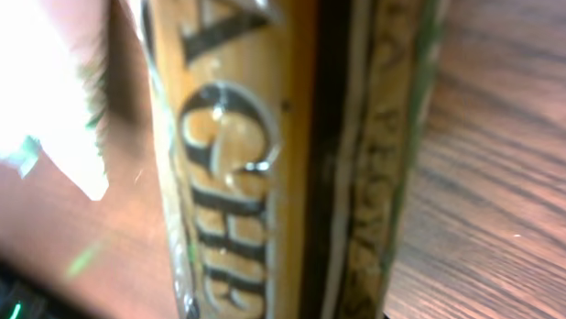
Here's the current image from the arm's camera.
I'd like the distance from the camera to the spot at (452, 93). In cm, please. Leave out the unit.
8.7

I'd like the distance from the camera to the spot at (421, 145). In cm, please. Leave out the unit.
9.8

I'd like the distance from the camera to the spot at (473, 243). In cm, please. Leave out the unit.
10.9

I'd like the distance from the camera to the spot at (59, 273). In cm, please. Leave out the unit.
29.6

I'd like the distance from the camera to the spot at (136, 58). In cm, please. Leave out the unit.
12.4

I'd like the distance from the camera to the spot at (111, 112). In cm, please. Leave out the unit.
14.7

